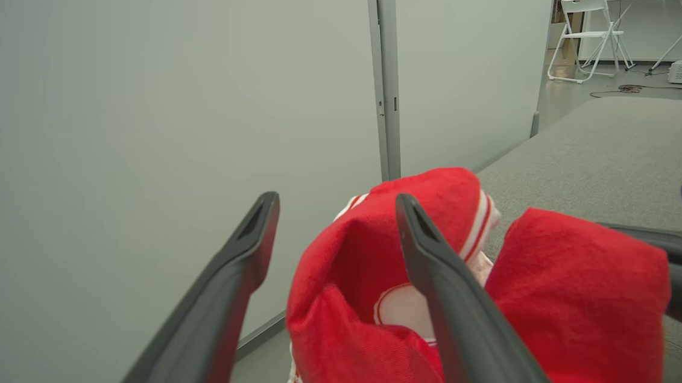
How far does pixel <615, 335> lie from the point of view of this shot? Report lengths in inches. 4.7 in
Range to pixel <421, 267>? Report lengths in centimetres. 8.1 cm
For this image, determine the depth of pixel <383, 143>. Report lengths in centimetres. 78.8 cm
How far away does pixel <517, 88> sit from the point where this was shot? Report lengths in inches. 46.3 in
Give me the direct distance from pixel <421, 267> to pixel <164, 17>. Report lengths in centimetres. 50.3 cm
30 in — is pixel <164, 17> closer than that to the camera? yes
